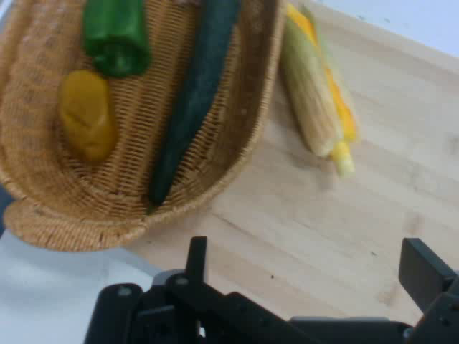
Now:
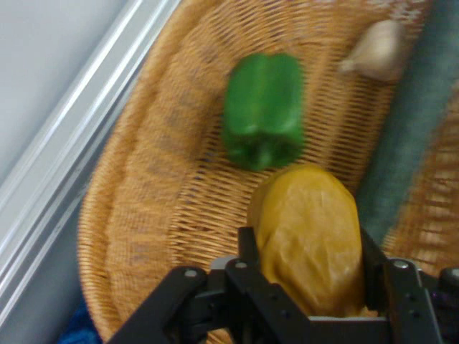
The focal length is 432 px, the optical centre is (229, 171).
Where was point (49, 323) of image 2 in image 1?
out of view
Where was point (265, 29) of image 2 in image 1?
out of view
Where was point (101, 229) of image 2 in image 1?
out of view
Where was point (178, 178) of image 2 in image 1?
[58, 88]
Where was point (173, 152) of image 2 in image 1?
[52, 67]
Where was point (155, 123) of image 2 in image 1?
[34, 42]
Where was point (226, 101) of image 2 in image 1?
[84, 17]
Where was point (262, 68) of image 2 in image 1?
out of view
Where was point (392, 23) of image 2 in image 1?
out of view
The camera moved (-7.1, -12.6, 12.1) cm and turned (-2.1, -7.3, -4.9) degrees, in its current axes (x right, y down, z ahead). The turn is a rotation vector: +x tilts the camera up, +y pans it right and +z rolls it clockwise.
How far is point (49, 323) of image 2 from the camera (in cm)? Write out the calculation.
In image 1: out of view, so can't triangulate
Estimated depth ≈ 55.8 cm
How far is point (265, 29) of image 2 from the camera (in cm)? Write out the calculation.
In image 1: out of view, so can't triangulate
Estimated depth ≈ 39.6 cm
